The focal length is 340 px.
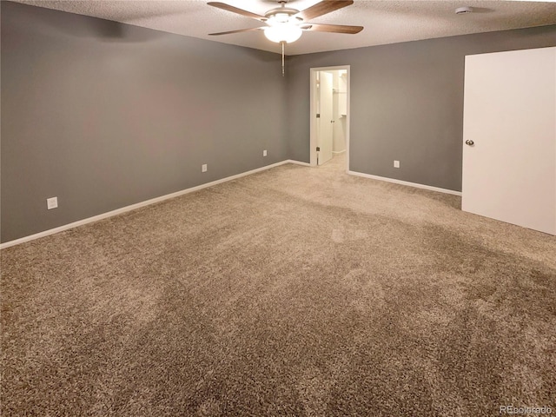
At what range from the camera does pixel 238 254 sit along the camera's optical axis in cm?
324

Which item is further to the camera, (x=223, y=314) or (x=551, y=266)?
(x=551, y=266)

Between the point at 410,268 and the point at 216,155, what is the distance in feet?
12.5

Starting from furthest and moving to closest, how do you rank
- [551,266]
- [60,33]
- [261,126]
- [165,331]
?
1. [261,126]
2. [60,33]
3. [551,266]
4. [165,331]

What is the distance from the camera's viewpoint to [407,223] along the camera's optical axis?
13.0 feet

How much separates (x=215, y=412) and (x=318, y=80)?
629 centimetres

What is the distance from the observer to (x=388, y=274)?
9.31 ft

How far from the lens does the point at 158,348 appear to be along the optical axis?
2047 millimetres

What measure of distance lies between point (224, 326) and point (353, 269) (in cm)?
124

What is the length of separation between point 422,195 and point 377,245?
2.15 m

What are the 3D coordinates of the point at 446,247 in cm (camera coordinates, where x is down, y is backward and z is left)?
(38, -335, -165)

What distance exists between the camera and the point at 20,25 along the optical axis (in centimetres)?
334

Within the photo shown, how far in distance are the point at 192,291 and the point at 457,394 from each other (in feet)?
6.02

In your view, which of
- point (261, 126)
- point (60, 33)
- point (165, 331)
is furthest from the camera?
point (261, 126)

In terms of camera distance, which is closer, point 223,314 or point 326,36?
point 223,314

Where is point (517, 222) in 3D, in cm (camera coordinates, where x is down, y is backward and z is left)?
(16, -389, -271)

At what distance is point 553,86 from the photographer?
343cm

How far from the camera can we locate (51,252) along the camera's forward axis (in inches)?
133

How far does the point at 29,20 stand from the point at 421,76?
4931 millimetres

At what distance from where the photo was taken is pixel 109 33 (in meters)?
4.05

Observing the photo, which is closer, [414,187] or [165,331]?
[165,331]

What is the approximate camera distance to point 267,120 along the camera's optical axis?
6.69 meters

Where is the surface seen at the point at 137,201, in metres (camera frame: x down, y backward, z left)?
(-0.10, -4.71, 1.92)
